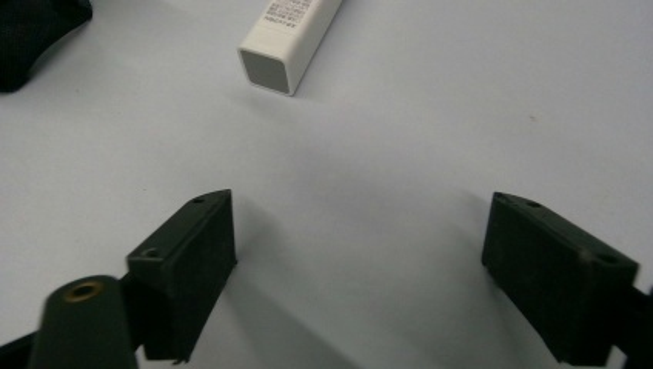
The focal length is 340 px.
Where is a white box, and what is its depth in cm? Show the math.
Pixel: (288, 39)
Endpoints: (257, 21), (316, 52)
Span in the image = √((316 − 257)² + (52 − 21)²) = 67 px
Physical span ≈ 2.4 cm
Depth = focal length × physical span ÷ span in the image = 340 × 2.4 ÷ 67 = 12.2 cm
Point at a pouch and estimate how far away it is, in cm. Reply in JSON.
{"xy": [31, 39], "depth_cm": 12.8}
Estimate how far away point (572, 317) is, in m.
0.061
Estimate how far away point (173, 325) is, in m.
0.061
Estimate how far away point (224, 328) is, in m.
0.095
